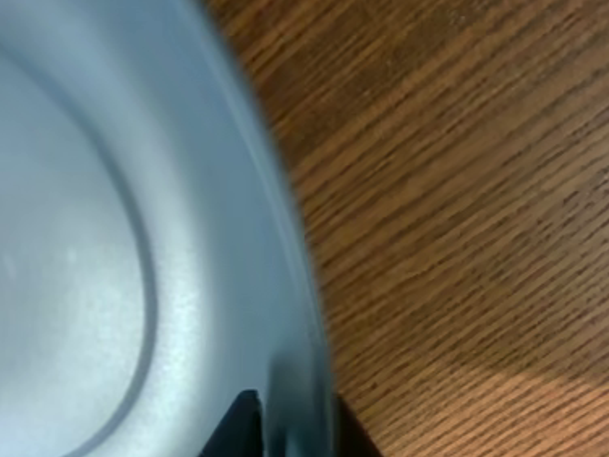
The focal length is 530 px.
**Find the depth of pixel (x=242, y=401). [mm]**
85 mm

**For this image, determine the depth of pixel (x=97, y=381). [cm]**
12 cm

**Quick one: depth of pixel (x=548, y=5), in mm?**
91 mm

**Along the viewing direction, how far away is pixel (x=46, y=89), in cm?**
11 cm

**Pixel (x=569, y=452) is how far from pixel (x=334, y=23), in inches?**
4 in

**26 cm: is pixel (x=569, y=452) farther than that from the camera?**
nope

